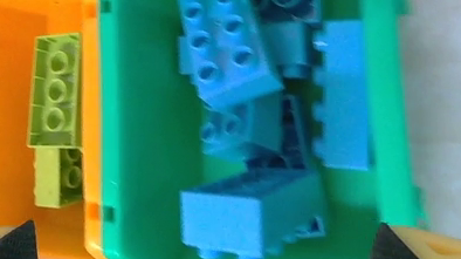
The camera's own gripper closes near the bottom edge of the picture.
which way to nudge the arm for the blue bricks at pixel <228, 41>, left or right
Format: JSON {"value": "right"}
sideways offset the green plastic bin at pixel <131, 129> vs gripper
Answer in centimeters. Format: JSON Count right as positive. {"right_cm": -3.0}
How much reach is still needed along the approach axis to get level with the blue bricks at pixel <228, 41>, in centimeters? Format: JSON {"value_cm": 11.4}
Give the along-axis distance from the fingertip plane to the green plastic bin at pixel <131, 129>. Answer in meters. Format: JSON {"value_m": 0.103}
